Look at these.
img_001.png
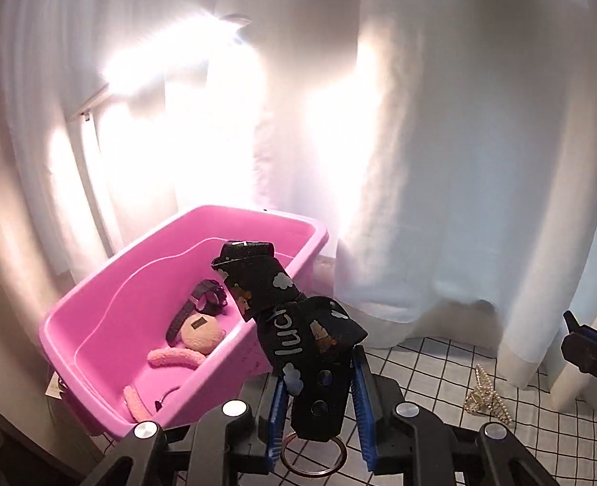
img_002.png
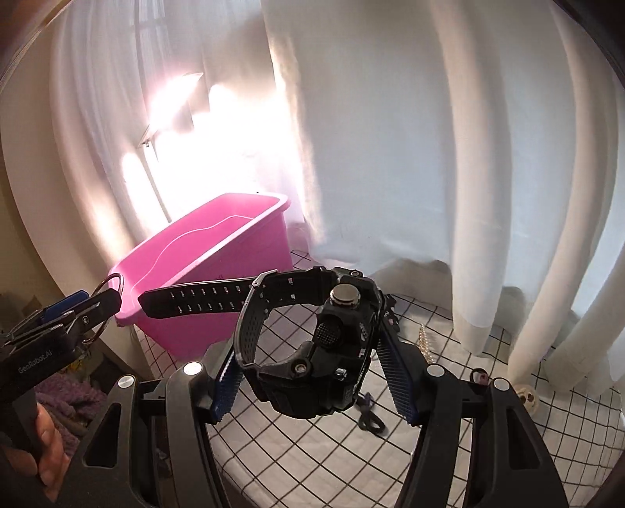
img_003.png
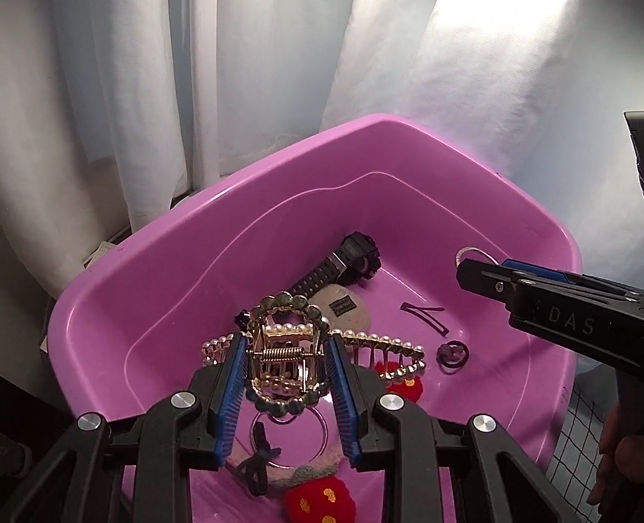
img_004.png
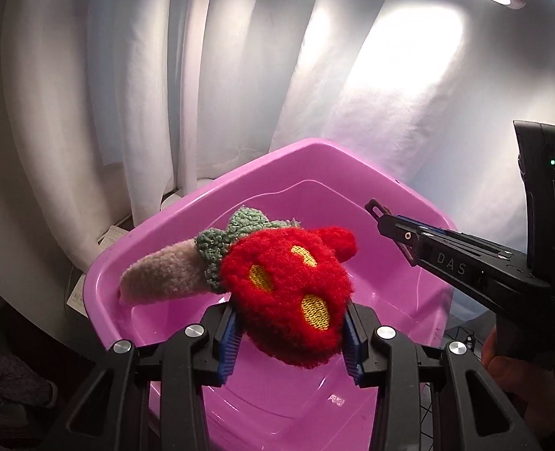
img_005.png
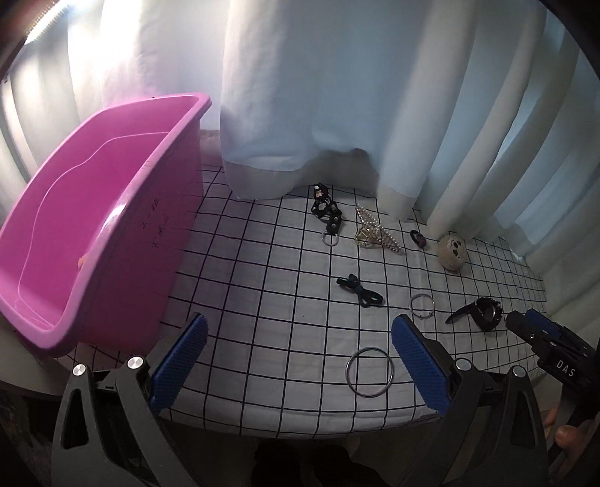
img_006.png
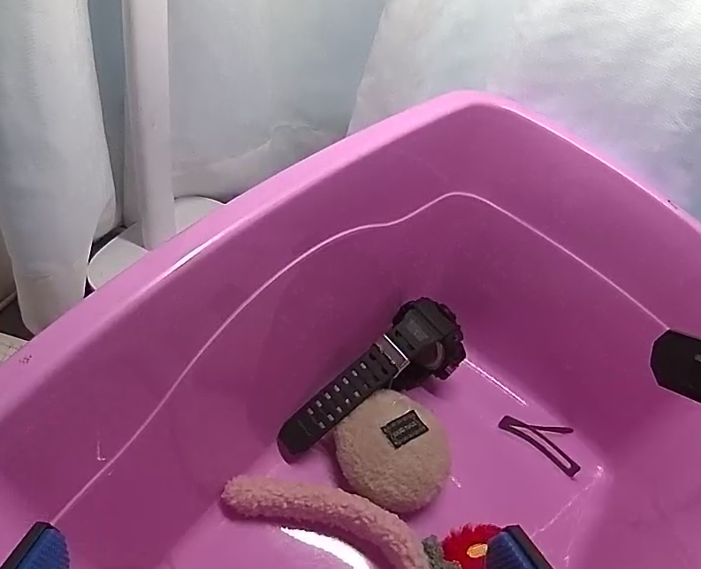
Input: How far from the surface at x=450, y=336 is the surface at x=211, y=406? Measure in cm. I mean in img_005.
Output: 37.9 centimetres
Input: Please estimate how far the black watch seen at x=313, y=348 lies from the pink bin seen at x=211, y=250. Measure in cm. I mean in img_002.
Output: 27.7 centimetres
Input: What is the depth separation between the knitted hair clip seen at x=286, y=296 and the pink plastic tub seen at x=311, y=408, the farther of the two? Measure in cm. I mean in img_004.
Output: 16.3 centimetres
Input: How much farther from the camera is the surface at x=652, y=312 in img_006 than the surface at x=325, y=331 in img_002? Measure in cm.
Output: 20.6 centimetres
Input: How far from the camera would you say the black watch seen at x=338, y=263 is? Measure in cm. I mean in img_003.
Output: 33.1 centimetres
